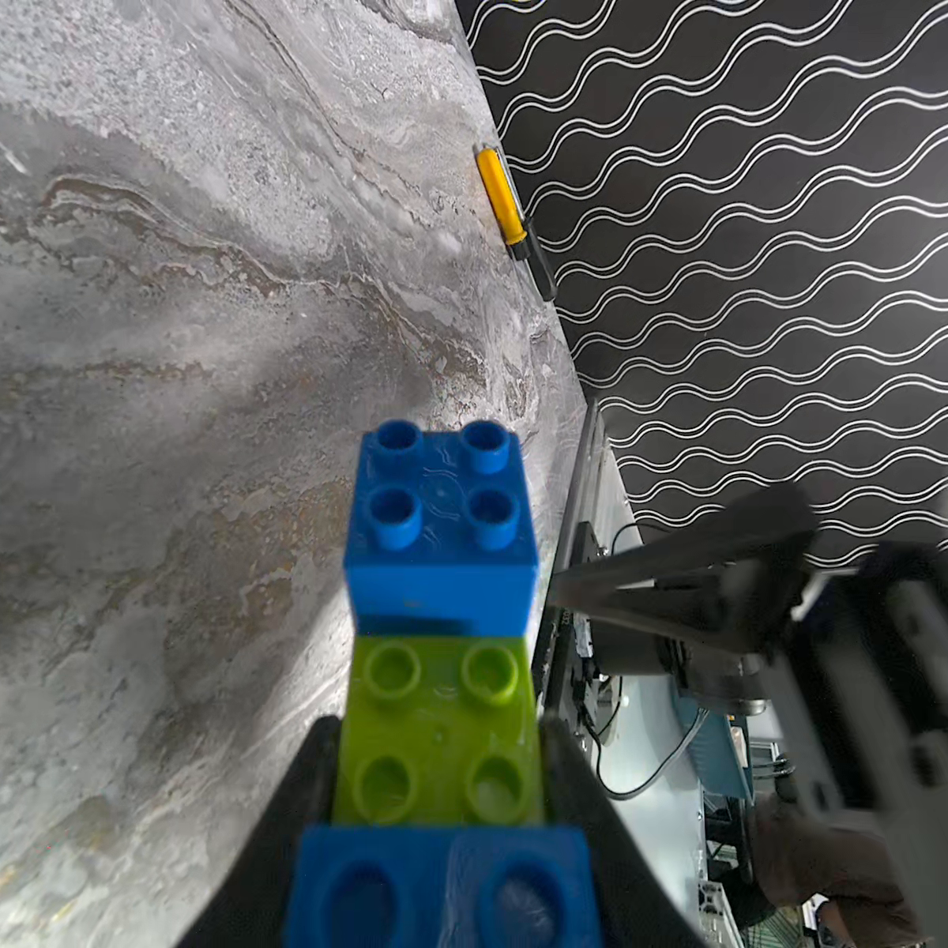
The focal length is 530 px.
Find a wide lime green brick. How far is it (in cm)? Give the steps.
Pixel: (442, 735)
Opposite edges: (342, 730), (536, 730)
Size in pixels = 536 - 342 = 194 px
Real size ≈ 3.0 cm
Depth = focal length × real size / size in pixels = 530 × 3.0 / 194 = 8.2 cm
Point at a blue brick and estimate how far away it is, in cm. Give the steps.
Pixel: (400, 886)
Opposite edges: (293, 886), (592, 886)
Size in pixels = 592 - 293 = 299 px
Real size ≈ 3.2 cm
Depth = focal length × real size / size in pixels = 530 × 3.2 / 299 = 5.7 cm
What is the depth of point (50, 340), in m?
0.137
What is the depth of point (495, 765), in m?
0.076
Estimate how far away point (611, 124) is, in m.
0.524
